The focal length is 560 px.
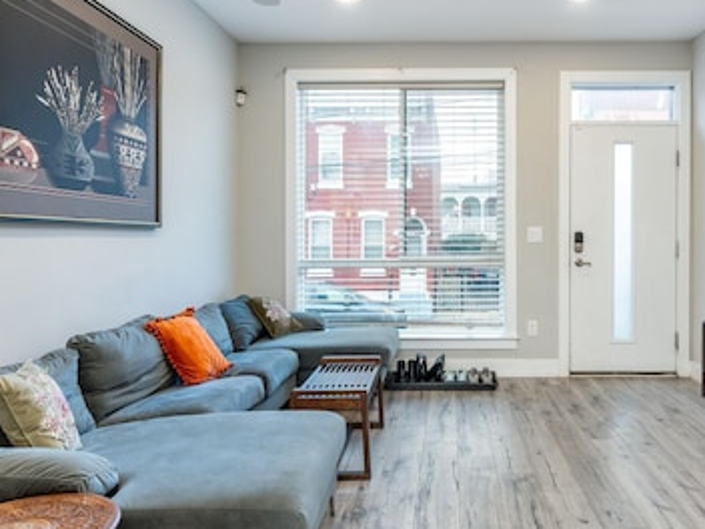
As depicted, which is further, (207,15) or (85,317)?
(207,15)

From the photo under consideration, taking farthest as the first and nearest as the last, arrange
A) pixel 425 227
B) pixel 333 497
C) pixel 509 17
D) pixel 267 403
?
pixel 425 227 > pixel 509 17 > pixel 267 403 > pixel 333 497

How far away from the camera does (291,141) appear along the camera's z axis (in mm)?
4720

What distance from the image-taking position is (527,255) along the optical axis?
15.0ft

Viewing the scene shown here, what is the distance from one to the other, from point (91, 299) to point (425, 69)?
3.17 m

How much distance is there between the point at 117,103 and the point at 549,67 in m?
3.35

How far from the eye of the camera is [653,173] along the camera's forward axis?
4.43 m

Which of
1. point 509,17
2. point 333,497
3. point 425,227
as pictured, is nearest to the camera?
point 333,497

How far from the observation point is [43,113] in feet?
7.84

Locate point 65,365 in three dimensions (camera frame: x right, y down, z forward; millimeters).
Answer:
(-1143, 399, 2321)

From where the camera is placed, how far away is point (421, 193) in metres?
4.74

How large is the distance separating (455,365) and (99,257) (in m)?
2.94

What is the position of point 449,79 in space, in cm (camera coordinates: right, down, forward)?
(83, -157, 459)

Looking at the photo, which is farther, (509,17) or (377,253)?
(377,253)

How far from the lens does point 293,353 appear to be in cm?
365

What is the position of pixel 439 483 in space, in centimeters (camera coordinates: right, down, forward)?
(43, 105, 270)

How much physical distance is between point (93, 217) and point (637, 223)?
13.1ft

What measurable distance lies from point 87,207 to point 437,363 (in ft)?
9.28

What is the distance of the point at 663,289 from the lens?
4486 millimetres

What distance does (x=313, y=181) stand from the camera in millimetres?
4833

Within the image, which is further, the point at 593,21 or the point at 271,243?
the point at 271,243

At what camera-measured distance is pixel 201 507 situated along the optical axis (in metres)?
1.59

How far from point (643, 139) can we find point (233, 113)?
3422mm
